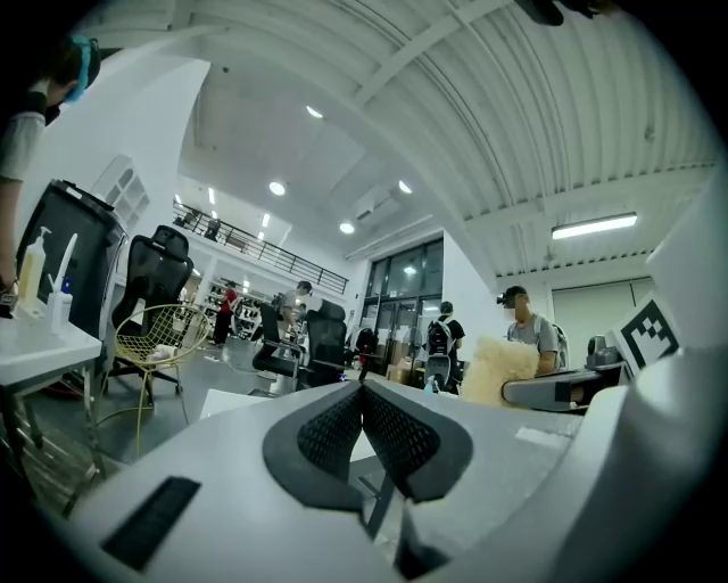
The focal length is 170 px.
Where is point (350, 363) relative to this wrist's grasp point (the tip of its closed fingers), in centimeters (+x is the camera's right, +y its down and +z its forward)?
(-33.2, 214.2, 506.5)

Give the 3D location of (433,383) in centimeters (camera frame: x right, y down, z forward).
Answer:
(54.7, 67.3, 115.8)

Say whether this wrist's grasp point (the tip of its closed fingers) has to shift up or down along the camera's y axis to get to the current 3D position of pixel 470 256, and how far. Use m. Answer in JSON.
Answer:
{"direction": "up", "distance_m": 0.622}

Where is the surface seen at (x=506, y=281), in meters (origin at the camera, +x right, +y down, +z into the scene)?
(2.908, -0.242, 2.843)

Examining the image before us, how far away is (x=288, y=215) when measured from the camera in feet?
18.25

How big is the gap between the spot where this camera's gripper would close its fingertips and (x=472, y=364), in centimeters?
14.4

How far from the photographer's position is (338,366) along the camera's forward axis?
1029 mm

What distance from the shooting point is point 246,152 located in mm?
3638

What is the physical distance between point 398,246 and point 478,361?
5676 mm

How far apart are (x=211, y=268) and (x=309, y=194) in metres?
3.87

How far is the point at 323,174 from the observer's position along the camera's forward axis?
4.46 m

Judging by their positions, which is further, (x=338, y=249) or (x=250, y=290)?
(x=338, y=249)

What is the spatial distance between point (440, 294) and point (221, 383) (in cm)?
463.8

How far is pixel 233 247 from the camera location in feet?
15.29

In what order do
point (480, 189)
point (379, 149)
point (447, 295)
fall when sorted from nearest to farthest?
point (379, 149) → point (480, 189) → point (447, 295)

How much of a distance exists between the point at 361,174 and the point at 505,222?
161.15 inches

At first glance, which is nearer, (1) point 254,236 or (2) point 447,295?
(2) point 447,295

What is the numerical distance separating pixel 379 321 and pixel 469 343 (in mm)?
2914

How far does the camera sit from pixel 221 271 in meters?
4.37

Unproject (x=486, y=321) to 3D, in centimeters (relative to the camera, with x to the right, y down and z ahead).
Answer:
(249.3, 55.5, 297.8)

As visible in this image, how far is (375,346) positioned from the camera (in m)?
5.23

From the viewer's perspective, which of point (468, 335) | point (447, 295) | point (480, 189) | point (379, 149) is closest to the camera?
point (379, 149)

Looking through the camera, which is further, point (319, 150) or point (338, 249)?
point (338, 249)

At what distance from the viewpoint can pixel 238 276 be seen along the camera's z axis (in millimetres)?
4668

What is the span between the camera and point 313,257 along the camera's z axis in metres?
6.28

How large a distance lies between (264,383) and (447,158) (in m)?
3.26

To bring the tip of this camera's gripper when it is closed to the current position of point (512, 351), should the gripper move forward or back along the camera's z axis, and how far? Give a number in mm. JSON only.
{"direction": "forward", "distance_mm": 44}
